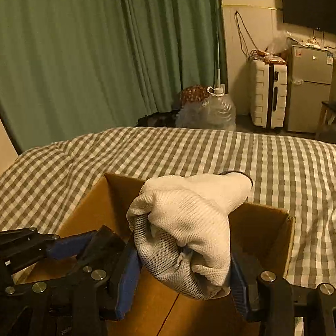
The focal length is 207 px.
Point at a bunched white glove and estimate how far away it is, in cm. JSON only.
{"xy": [193, 223], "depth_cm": 9.3}
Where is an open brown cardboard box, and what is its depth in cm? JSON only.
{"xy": [277, 236], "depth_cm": 17.9}
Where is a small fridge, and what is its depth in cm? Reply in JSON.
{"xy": [310, 85], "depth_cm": 129.5}
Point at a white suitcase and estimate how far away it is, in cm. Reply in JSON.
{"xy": [268, 96], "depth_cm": 143.0}
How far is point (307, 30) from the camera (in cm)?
123.1
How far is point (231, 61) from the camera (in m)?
1.662
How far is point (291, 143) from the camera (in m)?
0.355
